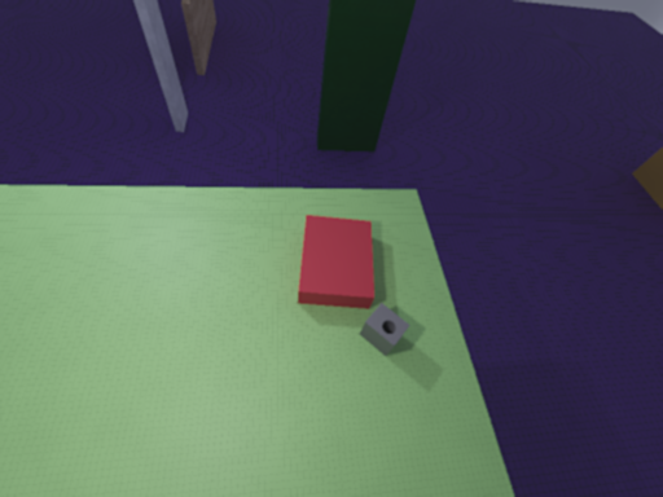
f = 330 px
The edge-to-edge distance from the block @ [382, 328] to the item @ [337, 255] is 0.017 m.
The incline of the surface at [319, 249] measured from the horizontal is 0°.
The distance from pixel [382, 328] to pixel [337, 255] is 0.161 m.
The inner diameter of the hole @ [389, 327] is 0.025 m.
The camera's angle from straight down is 35°.
